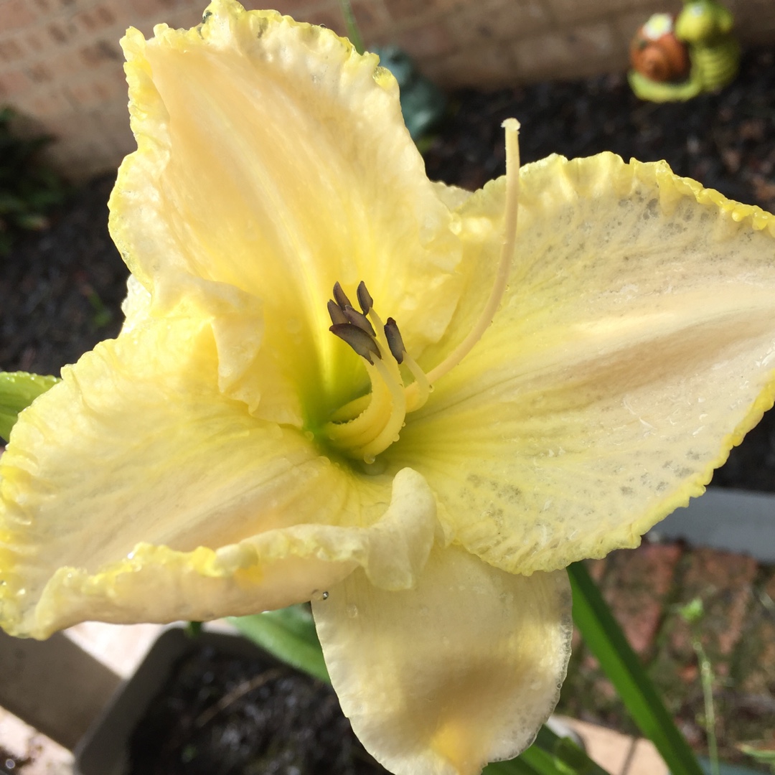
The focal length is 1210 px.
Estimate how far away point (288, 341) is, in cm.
36.8
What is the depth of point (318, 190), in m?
0.355
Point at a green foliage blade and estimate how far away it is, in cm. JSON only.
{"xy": [287, 638], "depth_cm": 39.8}
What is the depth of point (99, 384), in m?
0.322
